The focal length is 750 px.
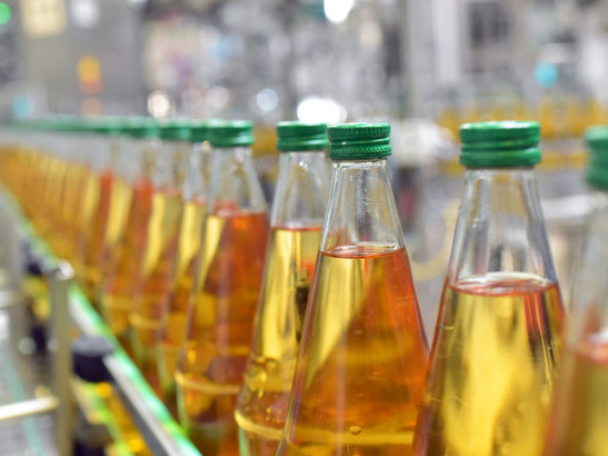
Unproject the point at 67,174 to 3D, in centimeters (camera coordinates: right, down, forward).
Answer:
(-51, -12, 159)

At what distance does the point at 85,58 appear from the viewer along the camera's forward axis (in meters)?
12.1

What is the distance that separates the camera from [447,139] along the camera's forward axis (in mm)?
4987

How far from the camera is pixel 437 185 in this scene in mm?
6270

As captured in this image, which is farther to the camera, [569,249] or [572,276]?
[569,249]

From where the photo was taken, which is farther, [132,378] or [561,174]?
[561,174]

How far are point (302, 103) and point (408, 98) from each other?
2608mm

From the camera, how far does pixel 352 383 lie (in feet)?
1.42

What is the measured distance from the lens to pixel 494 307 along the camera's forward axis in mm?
381

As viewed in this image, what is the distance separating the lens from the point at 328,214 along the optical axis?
45cm

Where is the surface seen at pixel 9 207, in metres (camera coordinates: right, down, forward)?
(-0.84, -0.06, 2.11)

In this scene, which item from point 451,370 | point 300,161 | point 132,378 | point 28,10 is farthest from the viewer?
point 28,10

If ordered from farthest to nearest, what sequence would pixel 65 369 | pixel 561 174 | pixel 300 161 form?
pixel 561 174 > pixel 65 369 > pixel 300 161

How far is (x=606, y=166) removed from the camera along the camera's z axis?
0.25 metres

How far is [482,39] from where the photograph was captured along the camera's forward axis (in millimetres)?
12106

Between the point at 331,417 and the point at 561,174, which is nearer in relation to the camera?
the point at 331,417

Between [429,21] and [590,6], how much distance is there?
3.47m

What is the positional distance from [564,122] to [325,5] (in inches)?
78.2

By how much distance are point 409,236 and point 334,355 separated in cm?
364

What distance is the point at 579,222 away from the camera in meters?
4.00

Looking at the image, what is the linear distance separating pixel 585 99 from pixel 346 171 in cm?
574

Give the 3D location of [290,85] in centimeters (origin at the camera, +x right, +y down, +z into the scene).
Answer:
(-12, -131, 689)

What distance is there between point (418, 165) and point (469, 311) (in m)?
3.52
